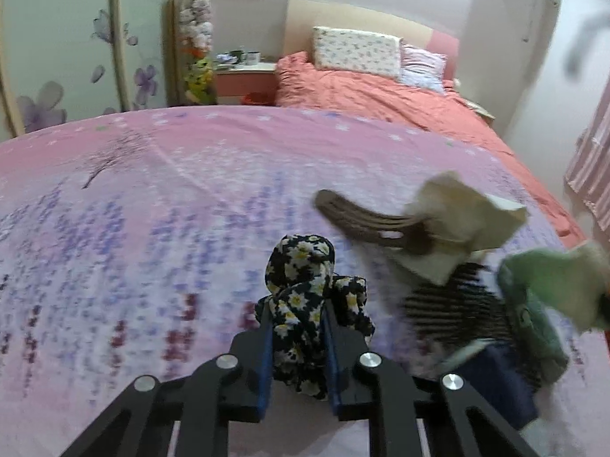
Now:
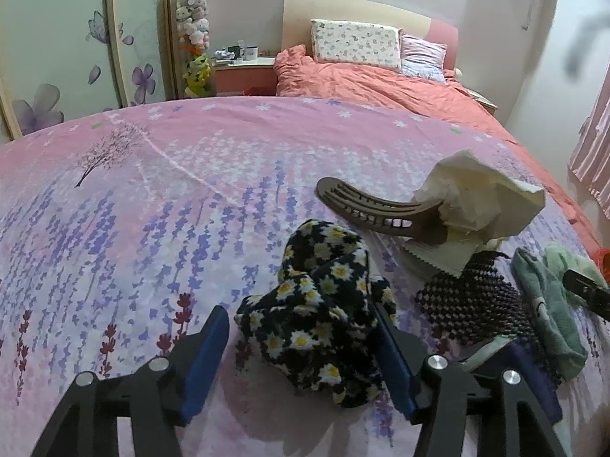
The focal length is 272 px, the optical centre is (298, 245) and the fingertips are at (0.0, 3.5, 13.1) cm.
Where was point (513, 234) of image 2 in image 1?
[497, 246]
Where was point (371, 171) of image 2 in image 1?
[365, 184]
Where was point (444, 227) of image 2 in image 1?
[430, 240]
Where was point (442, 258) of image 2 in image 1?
[428, 267]
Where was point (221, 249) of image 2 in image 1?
[225, 254]
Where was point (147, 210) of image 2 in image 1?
[154, 214]
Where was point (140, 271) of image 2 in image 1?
[149, 271]
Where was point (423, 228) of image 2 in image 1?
[410, 240]
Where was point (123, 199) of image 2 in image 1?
[131, 203]
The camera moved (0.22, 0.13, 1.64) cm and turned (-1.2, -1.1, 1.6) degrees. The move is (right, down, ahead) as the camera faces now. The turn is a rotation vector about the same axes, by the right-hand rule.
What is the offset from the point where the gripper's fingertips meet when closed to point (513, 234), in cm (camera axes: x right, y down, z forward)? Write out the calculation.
Match in image 1: (497, 246)
Lens distortion: too large to triangulate
Depth by eye ≈ 13.6 cm
Right of the camera ≈ 14.0 cm
Down from the camera ≈ -0.7 cm
Offset = (right, down, depth) − fingertips = (14.0, -0.7, 13.6) − (0.0, 3.5, 13.1) = (14.0, -4.2, 0.5) cm
Between the fingers? no
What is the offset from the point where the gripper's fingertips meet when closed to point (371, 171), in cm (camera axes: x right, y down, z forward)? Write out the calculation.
Match in image 1: (365, 184)
Lens distortion: small
With the camera's turn undone = (365, 184) rotated by (1.2, 1.1, -1.6) degrees = (369, 176)
Shift in y = 176 − 171 = 5 px, too small to triangulate
Depth by eye ≈ 24.1 cm
Right of the camera ≈ 6.8 cm
Down from the camera ≈ -6.9 cm
Offset = (right, down, depth) − fingertips = (6.8, -6.9, 24.1) − (0.0, 3.5, 13.1) = (6.8, -10.4, 11.0) cm
Between the fingers? no
